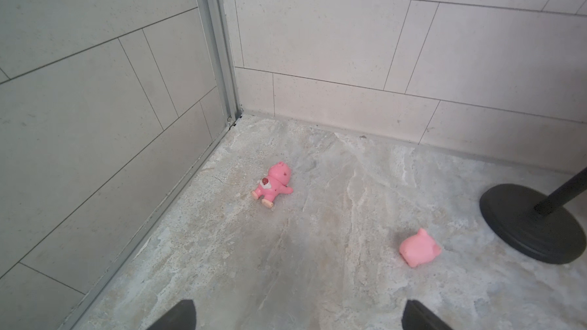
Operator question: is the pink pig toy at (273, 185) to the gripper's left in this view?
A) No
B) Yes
B
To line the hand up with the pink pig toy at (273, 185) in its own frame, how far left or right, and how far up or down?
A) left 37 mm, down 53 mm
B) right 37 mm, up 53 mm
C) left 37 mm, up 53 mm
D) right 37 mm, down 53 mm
A
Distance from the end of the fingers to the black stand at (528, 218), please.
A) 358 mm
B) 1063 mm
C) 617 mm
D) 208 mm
A
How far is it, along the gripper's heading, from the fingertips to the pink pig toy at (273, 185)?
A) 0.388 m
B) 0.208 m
B
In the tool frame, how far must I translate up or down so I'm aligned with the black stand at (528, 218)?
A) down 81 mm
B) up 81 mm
A
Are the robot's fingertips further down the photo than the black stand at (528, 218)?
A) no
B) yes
B
